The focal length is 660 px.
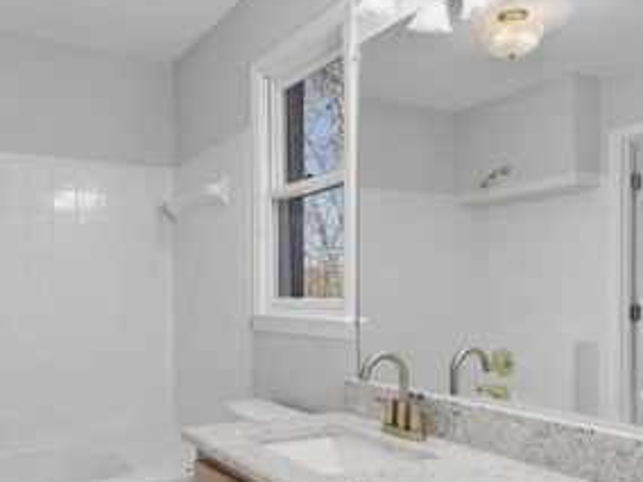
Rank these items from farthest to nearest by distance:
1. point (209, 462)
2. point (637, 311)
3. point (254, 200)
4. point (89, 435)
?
point (89, 435)
point (254, 200)
point (209, 462)
point (637, 311)

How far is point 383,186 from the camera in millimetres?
2002

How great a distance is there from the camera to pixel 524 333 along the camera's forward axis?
1.54m

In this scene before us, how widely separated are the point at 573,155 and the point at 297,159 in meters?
1.33

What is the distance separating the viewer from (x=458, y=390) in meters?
1.69

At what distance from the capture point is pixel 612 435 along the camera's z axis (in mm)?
1243

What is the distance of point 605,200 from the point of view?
1377mm

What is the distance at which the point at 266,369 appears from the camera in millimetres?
2600

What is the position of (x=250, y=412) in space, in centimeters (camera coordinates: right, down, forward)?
(-26, 63, 234)

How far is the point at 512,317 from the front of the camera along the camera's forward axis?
1566 millimetres

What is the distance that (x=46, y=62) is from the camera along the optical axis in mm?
3270

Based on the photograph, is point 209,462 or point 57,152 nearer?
point 209,462

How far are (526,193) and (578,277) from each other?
0.24 m

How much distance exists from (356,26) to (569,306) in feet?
3.79

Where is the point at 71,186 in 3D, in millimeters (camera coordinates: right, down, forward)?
(-1261, -266, 3292)

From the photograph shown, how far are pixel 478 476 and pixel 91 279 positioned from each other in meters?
2.52

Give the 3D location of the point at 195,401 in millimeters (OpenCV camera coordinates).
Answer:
(-630, 807, 3220)

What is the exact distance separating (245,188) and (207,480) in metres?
1.43

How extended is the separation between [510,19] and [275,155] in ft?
4.19

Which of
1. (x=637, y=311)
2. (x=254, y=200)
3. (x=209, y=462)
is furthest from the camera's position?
(x=254, y=200)

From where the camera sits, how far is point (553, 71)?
4.90ft

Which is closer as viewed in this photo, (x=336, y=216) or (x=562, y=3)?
(x=562, y=3)

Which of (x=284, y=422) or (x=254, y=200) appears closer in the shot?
(x=284, y=422)
